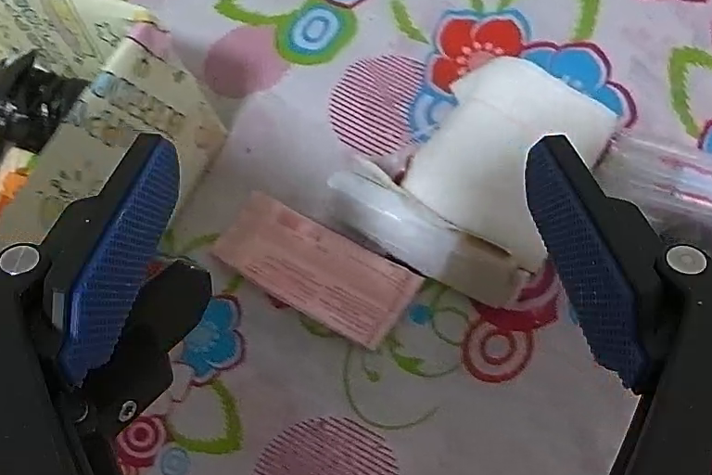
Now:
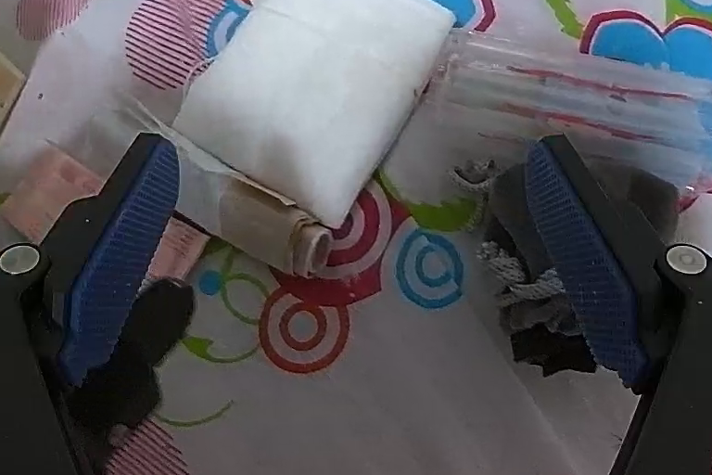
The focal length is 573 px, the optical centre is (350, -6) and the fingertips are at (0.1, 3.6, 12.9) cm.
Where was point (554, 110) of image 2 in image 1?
[685, 191]
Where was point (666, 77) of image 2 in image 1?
out of view
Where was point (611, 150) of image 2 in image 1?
out of view
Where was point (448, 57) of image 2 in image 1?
[609, 147]
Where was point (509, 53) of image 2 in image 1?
[651, 145]
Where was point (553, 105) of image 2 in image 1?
[685, 187]
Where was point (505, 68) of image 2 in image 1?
[650, 157]
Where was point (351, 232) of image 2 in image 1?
[539, 274]
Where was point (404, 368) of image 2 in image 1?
[572, 376]
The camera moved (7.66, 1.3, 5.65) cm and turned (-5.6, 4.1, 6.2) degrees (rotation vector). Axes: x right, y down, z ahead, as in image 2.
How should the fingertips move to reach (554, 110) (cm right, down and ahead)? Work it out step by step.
Match in image 1: (685, 191)
Lens distortion: too large to triangulate
Estimated depth ≈ 17.0 cm
Right of the camera ≈ 6.4 cm
Down from the camera ≈ 3.7 cm
From the fingertips = (right, down, depth) − fingertips = (6.4, 3.7, 17.0) − (0.1, 3.6, 12.9) = (6.3, 0.1, 4.1) cm
Between the fingers? no
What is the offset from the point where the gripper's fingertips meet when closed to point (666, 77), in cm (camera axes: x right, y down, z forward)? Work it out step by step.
Match in image 1: out of view, so can't triangulate
Estimated depth ≈ 16.8 cm
Right of the camera ≈ 10.5 cm
Down from the camera ≈ 2.7 cm
From the fingertips = (right, down, depth) − fingertips = (10.5, 2.7, 16.8) − (0.1, 3.6, 12.9) = (10.4, -0.9, 3.9) cm
Between the fingers? no
